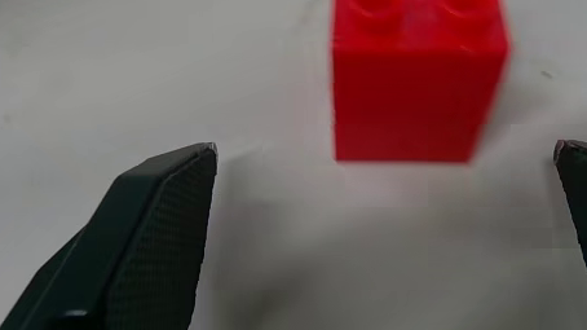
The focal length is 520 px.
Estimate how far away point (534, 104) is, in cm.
11.0
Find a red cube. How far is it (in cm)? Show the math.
Location: (418, 39)
Opposite edges: (331, 45), (508, 45)
Size in the image = 508 − 331 = 177 px
True size ≈ 2.8 cm
Depth = focal length × true size / size in the image = 520 × 2.8 / 177 = 8.2 cm
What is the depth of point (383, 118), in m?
0.095
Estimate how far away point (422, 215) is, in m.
0.096
